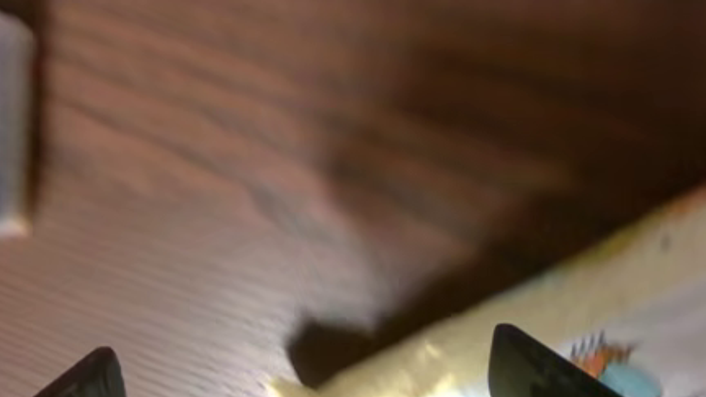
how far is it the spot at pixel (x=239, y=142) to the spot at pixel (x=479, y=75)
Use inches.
3.0

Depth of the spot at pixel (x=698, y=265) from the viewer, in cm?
11.8

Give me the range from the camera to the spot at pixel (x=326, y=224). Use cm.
16.4

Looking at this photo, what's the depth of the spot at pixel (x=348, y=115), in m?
0.162

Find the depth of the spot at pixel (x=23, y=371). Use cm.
18.2

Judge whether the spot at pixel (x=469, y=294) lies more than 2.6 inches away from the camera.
Yes.

